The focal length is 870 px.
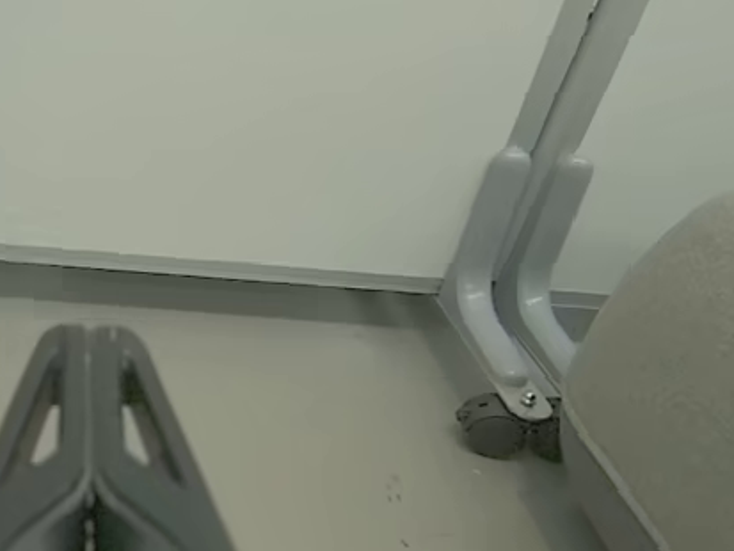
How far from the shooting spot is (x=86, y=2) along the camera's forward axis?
2.410 feet

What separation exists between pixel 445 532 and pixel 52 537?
0.76 metres

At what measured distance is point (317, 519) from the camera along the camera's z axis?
0.76 m

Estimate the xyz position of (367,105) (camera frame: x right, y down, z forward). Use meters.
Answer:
(-0.002, -0.161, 0.880)

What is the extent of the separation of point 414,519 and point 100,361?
0.74 metres

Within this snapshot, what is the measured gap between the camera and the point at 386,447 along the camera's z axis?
87.1 cm

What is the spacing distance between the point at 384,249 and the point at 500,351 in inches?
6.04

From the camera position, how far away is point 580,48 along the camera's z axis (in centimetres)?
92.5

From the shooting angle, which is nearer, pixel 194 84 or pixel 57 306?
pixel 194 84

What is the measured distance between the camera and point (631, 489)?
0.73m

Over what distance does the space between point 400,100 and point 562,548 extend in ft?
1.40

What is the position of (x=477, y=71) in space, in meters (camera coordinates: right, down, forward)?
(0.096, -0.190, 0.900)

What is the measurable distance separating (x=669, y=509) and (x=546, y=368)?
0.914ft

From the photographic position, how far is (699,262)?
726mm

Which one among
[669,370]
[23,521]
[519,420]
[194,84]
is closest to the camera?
[23,521]

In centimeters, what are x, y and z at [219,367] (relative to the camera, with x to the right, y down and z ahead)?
(-14.5, 9.4, 89.9)

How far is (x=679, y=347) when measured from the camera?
2.328ft

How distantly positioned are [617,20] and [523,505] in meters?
0.45

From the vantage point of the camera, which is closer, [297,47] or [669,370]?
[669,370]

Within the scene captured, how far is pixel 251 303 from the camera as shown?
3.326 feet

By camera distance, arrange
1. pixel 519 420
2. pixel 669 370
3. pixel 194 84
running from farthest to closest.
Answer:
1. pixel 519 420
2. pixel 194 84
3. pixel 669 370

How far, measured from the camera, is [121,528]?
0.243ft

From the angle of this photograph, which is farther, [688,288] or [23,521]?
[688,288]
